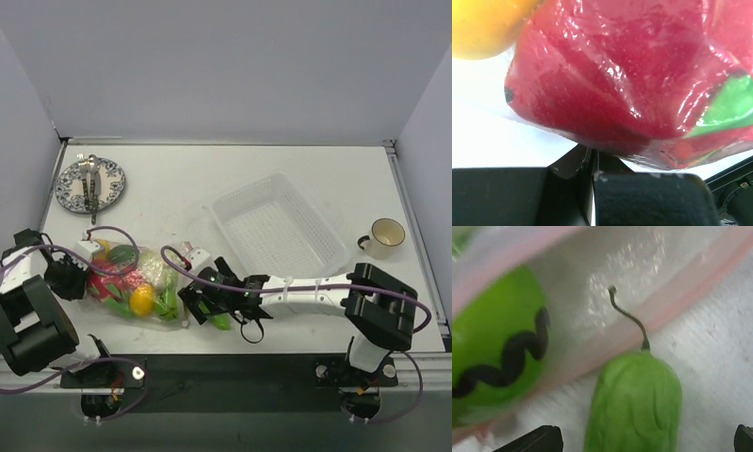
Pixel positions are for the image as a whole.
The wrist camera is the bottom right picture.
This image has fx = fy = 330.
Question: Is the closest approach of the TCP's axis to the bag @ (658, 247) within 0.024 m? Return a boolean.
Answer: false

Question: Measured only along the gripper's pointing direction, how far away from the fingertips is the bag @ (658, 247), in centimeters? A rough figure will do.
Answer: 8

